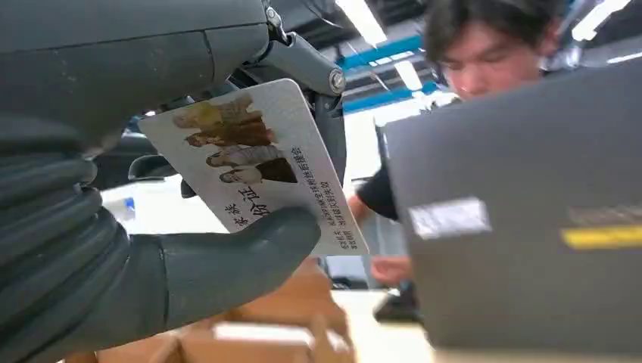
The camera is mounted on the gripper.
**Question:** I'm trying to tell which is farther from the camera, point (197,212) or point (339,312).
1: point (197,212) 2: point (339,312)
**Answer:** 1

**Question:** Tell me the distance from the viewpoint to the box at (288,303).
1: 232 millimetres 2: 112 millimetres
**Answer:** 1

**Question:** Please estimate how far point (339,312) lies from the box at (288,303).
1: 29 millimetres 2: 44 millimetres
**Answer:** 2

